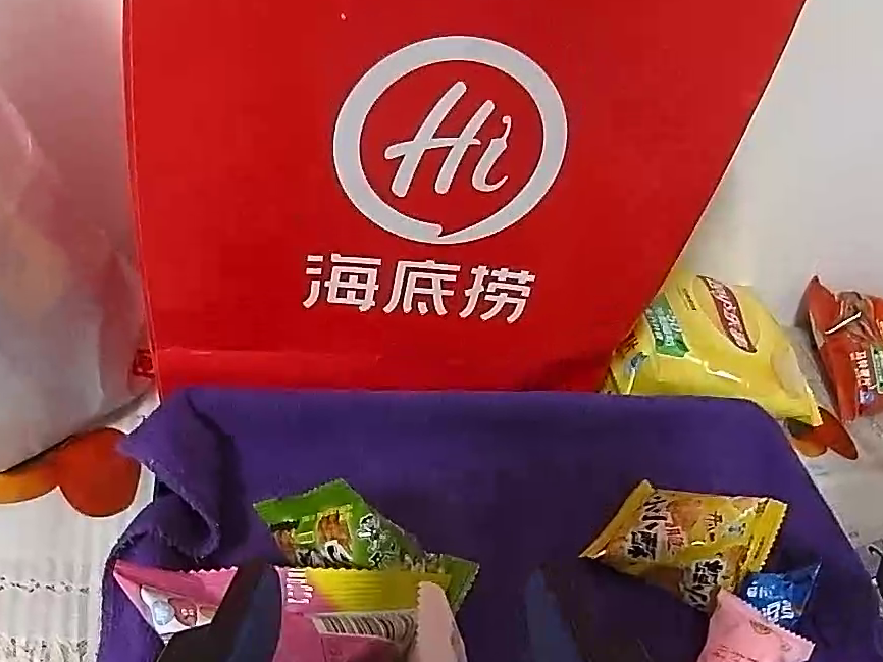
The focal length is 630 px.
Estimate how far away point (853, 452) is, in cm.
38.6
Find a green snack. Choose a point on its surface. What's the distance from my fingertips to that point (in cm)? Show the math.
Where the fingertips would meet: pixel (402, 579), depth ≈ 13.1 cm
Green snack: pixel (326, 524), depth ≈ 20.8 cm
Forward = object depth − fingertip depth = 20.8 − 13.1 = 7.7 cm
Right of the fingertips ≈ -2.6 cm
Down from the fingertips ≈ 0.2 cm
Distance = √(forward² + right² + down²) = √(7.7² + (-2.6)² + 0.2²) = 8.1 cm
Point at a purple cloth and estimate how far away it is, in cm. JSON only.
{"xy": [508, 482], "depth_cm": 29.6}
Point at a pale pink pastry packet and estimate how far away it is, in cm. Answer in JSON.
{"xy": [746, 653], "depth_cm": 21.4}
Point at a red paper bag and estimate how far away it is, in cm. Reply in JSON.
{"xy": [446, 72], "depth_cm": 18.0}
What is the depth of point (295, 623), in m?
0.166
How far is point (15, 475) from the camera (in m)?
0.252
